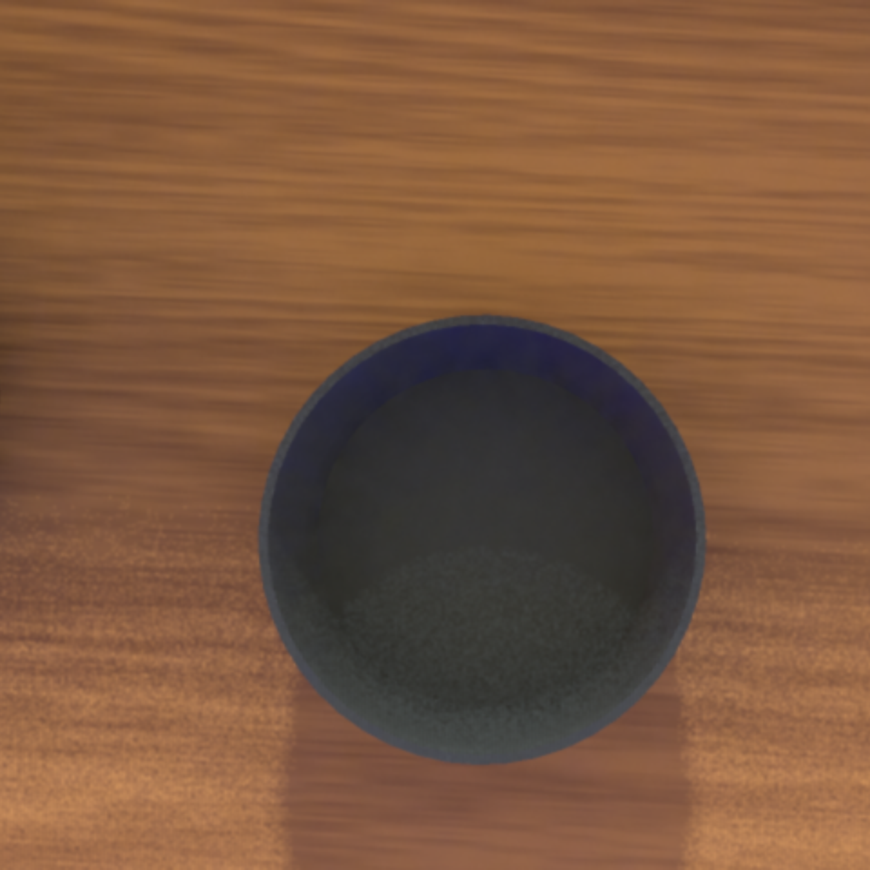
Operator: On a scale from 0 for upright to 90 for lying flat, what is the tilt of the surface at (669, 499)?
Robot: 10°.
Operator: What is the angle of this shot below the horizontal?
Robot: 83°.
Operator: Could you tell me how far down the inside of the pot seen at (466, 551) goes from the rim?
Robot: 34 mm.
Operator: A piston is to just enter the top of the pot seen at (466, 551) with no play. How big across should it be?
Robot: 101 mm.
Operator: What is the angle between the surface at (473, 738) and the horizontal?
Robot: 81°.
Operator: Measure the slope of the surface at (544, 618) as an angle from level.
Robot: 0°.
